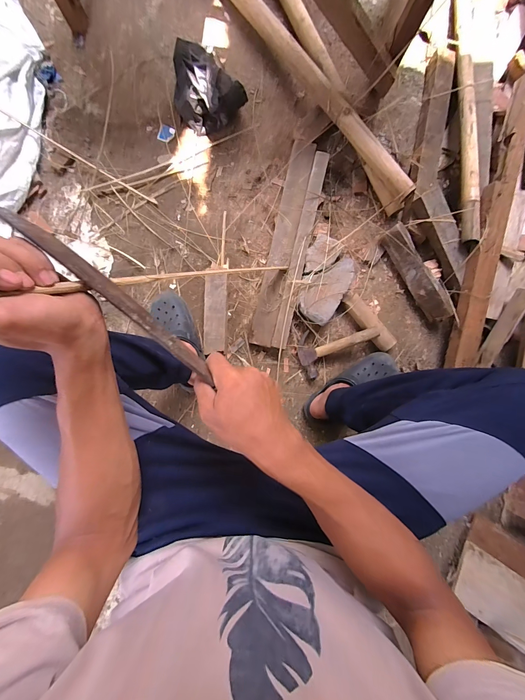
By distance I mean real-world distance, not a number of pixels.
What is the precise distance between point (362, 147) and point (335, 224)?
18.8cm

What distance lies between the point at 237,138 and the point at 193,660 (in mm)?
1026

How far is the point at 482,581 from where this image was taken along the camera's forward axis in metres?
0.758

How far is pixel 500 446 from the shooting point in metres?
0.352

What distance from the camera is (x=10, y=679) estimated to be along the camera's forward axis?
0.196 m

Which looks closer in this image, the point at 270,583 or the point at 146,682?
the point at 146,682

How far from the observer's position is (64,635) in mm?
230

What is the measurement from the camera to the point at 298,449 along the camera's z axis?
0.996ft

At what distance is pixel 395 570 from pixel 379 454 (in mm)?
132

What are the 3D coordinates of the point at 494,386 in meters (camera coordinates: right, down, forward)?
(0.293, 0.047, 0.372)

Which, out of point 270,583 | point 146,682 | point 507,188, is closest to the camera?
point 146,682

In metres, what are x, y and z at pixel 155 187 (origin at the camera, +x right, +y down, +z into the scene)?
(-0.298, -0.456, 0.825)

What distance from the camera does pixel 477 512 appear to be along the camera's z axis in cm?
82.8

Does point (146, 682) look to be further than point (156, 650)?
No

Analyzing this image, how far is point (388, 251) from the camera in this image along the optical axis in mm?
809

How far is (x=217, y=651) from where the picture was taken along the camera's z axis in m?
0.216

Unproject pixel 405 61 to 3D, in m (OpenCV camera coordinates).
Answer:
(0.408, -0.825, 0.844)

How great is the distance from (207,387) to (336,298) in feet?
1.771

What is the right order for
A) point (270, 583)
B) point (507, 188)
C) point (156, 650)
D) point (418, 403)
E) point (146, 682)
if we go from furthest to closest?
point (507, 188), point (418, 403), point (270, 583), point (156, 650), point (146, 682)

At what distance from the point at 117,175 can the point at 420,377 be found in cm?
90.2

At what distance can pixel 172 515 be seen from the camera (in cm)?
40.8

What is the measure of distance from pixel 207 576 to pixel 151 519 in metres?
0.130

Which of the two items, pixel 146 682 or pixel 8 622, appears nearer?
pixel 146 682
